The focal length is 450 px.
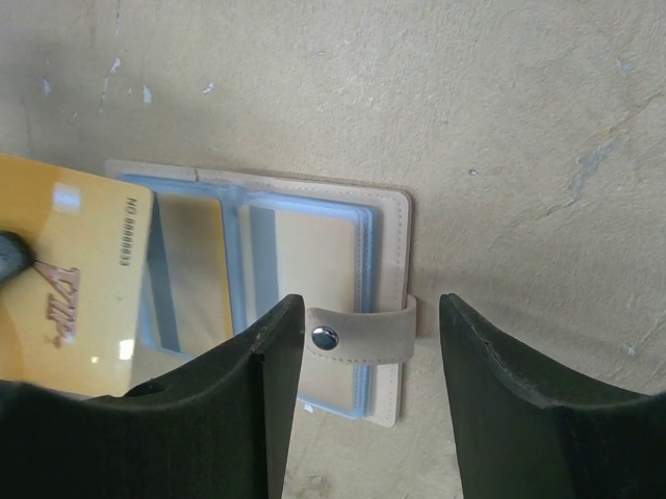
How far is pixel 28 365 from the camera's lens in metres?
0.177

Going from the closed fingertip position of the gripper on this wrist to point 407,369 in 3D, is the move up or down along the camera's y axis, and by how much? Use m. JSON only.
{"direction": "down", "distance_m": 0.033}

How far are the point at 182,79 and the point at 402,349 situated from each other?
14.6 cm

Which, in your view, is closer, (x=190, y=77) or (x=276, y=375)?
(x=276, y=375)

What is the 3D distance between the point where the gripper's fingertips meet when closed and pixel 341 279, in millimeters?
39

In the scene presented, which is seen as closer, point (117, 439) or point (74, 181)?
point (117, 439)

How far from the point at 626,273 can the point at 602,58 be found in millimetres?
66

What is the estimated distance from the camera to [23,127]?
26.5 centimetres

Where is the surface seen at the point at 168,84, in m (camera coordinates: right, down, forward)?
(-0.071, -0.072, 0.205)

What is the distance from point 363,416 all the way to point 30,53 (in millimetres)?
245

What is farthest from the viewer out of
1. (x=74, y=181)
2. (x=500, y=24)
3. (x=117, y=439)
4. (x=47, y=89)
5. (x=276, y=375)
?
(x=47, y=89)

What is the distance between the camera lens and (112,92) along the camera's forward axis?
223mm

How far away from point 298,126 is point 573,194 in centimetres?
10.4

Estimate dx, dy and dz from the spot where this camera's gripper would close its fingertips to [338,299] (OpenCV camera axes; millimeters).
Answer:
(-10, 3, 41)

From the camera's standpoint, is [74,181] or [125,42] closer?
[74,181]

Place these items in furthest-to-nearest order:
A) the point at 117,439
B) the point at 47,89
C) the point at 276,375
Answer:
the point at 47,89
the point at 276,375
the point at 117,439

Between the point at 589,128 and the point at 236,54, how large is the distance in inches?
5.24

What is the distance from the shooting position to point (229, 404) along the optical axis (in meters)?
0.074

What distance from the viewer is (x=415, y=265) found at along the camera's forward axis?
6.73 inches

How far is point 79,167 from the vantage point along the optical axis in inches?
9.88

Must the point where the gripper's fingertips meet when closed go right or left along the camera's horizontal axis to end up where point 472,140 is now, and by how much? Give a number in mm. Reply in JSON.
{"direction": "right", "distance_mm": 34}

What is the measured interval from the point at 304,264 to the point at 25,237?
0.325 feet

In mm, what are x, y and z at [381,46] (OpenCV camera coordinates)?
(17, -69, 154)

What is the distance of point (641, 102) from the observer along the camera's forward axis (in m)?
0.121

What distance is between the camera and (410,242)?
0.554 feet

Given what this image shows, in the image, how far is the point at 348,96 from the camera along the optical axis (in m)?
0.165

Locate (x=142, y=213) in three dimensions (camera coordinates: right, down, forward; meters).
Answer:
(-0.066, -0.012, 0.164)
